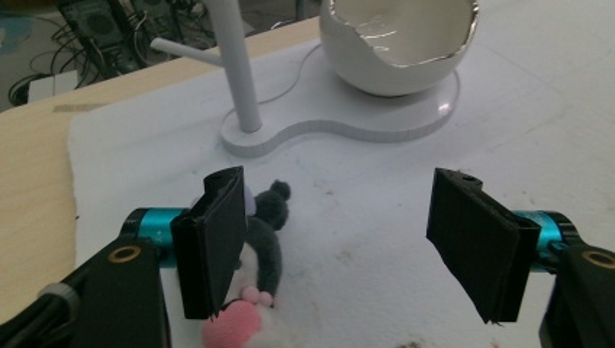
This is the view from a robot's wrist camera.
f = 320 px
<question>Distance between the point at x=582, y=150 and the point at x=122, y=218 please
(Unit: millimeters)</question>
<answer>402</answer>
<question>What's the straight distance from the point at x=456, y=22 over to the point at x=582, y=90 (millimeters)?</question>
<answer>170</answer>
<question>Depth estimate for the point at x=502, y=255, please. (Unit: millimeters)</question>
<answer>70</answer>
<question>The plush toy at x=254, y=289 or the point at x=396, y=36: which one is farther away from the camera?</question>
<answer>point at x=396, y=36</answer>
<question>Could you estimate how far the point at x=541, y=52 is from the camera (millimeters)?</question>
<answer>371</answer>
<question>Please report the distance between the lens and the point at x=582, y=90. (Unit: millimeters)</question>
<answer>329</answer>
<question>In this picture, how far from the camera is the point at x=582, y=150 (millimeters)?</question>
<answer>282</answer>
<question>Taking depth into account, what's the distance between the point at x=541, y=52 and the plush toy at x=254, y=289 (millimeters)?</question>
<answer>421</answer>
